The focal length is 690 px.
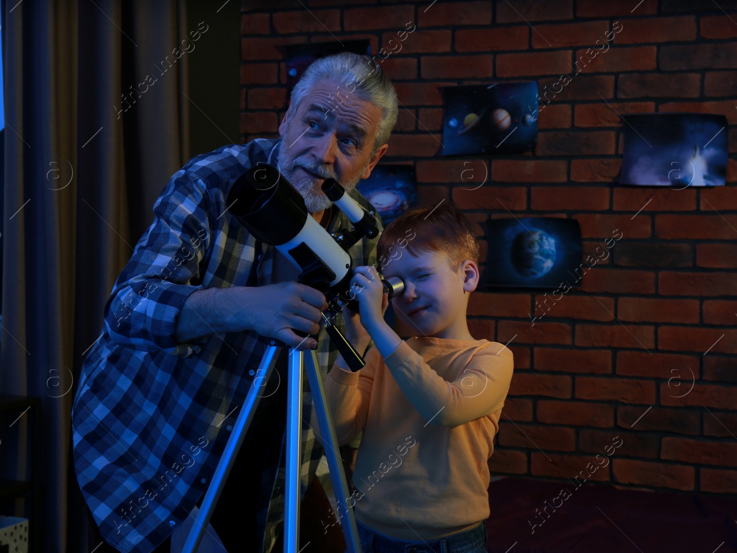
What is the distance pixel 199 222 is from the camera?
125 centimetres

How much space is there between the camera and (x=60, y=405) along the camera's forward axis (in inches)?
80.0

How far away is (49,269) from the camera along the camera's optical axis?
2.01 meters

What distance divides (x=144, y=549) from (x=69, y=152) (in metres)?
1.27

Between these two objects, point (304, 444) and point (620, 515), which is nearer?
point (304, 444)

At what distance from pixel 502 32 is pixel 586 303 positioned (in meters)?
0.93

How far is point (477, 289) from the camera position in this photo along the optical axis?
2.30m

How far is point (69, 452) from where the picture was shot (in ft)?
6.92

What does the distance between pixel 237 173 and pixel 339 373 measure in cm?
44

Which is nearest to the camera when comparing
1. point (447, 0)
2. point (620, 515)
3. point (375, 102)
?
point (375, 102)

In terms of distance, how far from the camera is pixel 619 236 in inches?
86.3

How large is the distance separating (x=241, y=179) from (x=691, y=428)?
1.76 metres

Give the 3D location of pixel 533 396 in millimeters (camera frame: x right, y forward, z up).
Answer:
(541, 2266, -394)

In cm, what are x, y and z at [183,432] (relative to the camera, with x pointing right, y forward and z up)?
(-35, 131, -30)

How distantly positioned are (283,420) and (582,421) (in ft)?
3.92

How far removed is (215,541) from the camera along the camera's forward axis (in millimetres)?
1558

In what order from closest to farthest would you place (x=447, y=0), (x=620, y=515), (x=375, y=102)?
1. (x=375, y=102)
2. (x=620, y=515)
3. (x=447, y=0)

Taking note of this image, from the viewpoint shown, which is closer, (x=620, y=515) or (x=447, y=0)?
(x=620, y=515)

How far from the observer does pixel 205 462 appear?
4.26 feet

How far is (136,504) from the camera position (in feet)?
4.37

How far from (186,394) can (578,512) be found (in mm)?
1203

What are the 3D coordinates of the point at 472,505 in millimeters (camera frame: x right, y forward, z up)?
(179, 1190, -394)
